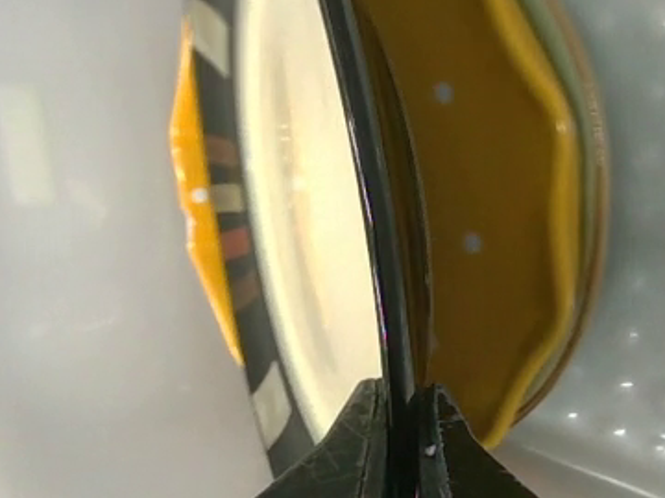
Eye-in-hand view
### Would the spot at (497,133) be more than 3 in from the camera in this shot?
yes

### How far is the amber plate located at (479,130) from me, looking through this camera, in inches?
7.7 in

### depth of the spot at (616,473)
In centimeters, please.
22.8 cm

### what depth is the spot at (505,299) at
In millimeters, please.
194 mm

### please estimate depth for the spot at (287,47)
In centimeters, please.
21.1 cm

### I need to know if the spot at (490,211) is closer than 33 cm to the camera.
yes

